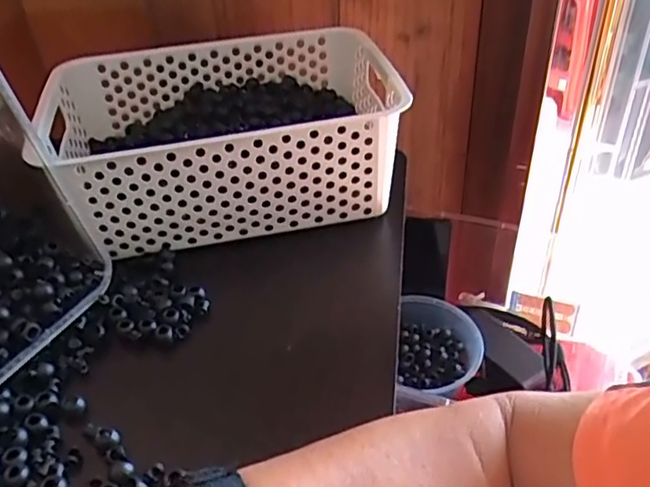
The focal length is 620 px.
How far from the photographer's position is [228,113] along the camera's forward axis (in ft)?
1.928

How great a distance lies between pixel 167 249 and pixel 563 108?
1.656 metres

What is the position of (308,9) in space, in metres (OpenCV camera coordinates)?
(-0.017, -0.244, 0.647)

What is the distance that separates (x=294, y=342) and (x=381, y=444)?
302mm

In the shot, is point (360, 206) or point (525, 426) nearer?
point (525, 426)

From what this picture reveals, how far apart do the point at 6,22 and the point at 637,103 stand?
844 millimetres

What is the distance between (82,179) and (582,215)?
2.407ft

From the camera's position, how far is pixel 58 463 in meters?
0.383

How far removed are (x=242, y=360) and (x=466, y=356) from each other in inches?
11.14

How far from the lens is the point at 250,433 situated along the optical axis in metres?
0.627

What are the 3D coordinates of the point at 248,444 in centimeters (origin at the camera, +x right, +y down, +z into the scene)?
(-7.7, 20.3, 62.8)

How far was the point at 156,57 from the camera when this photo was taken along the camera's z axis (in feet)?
2.000

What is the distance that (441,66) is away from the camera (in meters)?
0.703

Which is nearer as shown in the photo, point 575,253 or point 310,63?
point 310,63

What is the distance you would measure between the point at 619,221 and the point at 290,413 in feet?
2.048

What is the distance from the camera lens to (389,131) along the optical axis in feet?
1.660

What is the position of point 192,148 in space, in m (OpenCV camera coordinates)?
(-0.100, -0.072, 0.470)

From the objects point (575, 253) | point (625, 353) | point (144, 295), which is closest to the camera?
point (144, 295)

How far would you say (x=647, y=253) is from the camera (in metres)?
1.022

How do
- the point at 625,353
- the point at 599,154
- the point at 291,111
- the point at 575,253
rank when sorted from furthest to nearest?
the point at 625,353 → the point at 575,253 → the point at 599,154 → the point at 291,111

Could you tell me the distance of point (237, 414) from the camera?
0.621 meters

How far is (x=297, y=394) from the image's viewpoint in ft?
2.069

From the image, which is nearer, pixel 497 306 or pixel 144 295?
pixel 144 295
